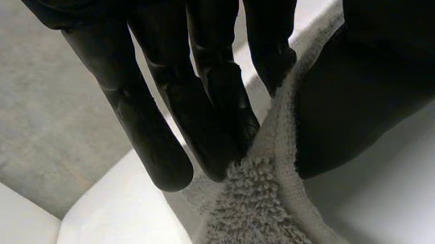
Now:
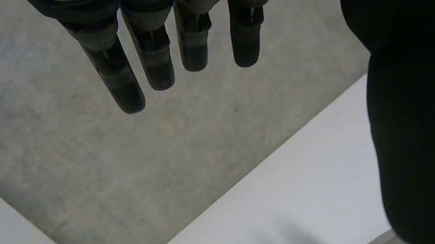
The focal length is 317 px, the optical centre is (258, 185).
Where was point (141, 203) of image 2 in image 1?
[74, 145]
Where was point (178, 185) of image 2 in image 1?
[107, 128]
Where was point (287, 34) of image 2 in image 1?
out of view
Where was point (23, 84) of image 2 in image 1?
out of view
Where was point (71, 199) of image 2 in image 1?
[7, 142]
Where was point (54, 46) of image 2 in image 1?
out of view
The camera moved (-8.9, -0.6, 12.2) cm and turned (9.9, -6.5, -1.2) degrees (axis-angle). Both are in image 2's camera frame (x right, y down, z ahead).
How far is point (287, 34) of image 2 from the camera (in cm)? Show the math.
Same point in image 1: out of view, so can't triangulate
Estimated depth ≈ 53.5 cm
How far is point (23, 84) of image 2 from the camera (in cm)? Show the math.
Same point in image 1: out of view, so can't triangulate
Estimated depth ≈ 44.5 cm
